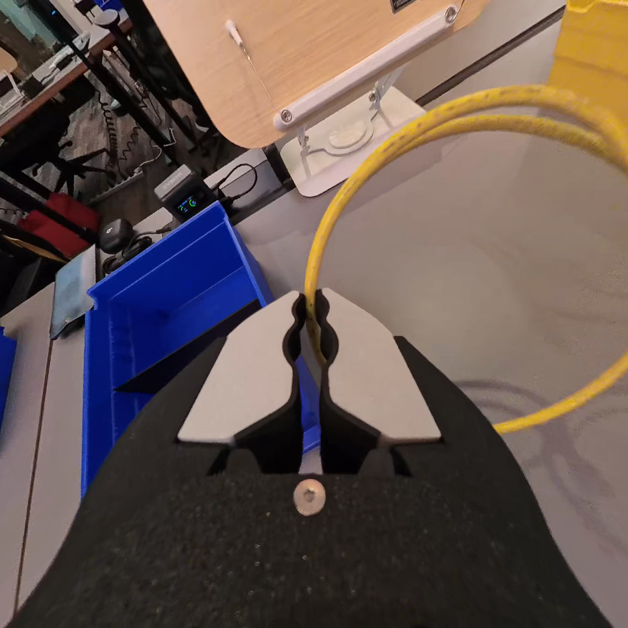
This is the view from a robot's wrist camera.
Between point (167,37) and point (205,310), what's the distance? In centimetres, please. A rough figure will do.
30
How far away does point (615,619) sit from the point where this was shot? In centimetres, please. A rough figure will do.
17
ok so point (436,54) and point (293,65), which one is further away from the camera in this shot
point (436,54)
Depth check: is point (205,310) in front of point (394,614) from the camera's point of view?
no
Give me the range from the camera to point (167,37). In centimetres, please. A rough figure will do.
26
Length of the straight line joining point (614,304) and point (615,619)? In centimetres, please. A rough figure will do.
23
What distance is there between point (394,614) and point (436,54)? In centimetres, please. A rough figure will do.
68
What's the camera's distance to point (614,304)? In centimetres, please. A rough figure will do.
24
